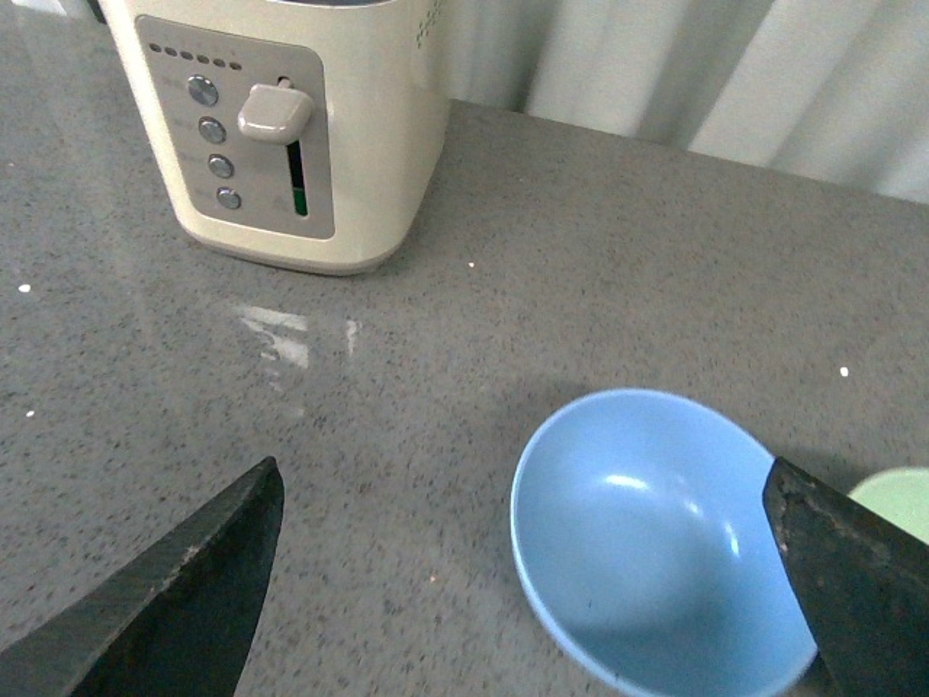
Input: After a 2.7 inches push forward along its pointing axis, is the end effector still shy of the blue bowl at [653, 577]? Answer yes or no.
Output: yes
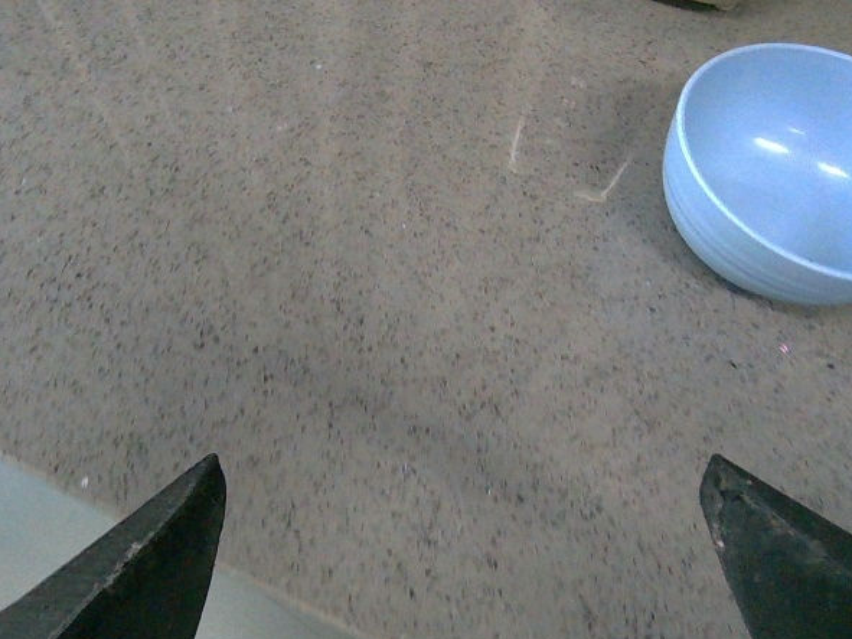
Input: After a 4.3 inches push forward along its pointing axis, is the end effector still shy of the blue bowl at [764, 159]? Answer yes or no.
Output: yes
